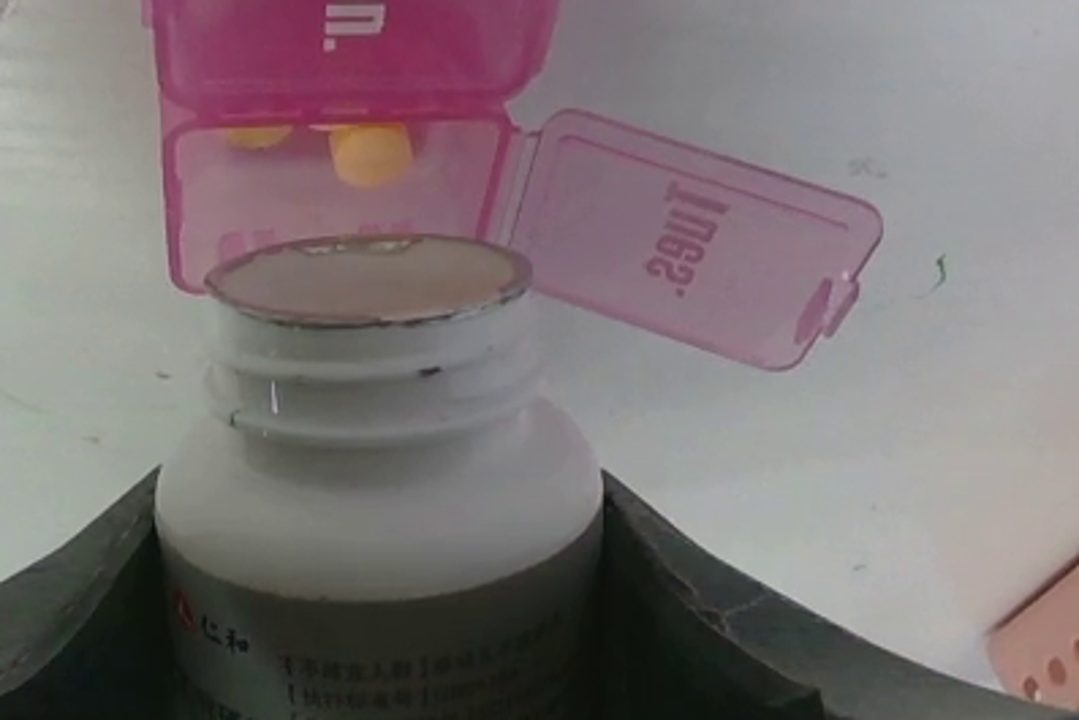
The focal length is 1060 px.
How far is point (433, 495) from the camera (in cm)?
10.0
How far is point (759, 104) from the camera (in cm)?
14.7
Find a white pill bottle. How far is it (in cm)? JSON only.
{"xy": [381, 506], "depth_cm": 9.9}
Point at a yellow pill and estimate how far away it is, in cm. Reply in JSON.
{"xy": [368, 153], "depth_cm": 11.3}
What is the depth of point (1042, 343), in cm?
21.3
